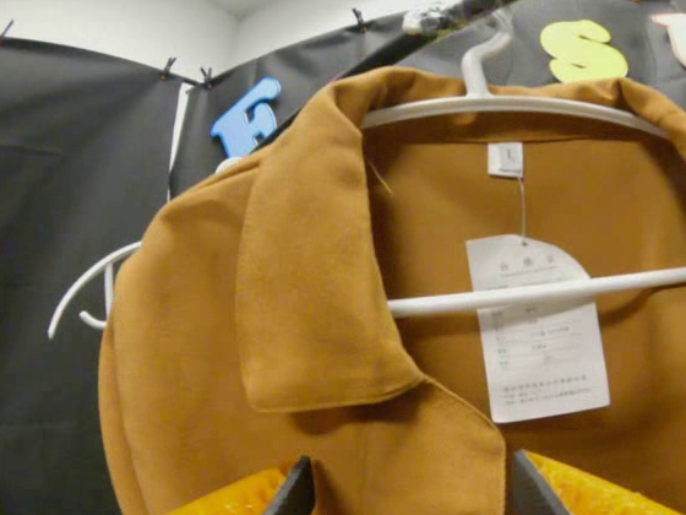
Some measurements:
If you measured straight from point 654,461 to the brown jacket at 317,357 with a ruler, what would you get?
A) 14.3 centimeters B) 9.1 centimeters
A)
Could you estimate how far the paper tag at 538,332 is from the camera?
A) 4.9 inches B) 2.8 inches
A)
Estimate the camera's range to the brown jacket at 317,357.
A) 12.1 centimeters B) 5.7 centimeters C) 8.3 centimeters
A)
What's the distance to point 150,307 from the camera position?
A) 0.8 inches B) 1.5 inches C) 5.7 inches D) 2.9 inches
C)
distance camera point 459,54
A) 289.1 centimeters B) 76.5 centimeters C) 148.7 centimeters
B)
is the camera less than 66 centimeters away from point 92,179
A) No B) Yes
A)
